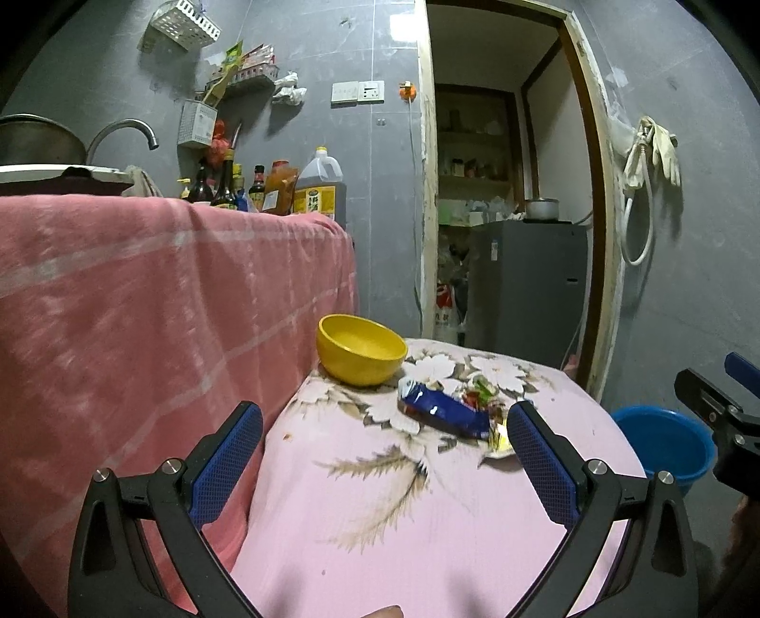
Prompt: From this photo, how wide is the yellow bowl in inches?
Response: 4.8 in

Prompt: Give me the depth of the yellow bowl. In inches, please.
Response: 14.7 in

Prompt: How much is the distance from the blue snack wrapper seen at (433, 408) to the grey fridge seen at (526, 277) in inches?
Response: 42.6 in

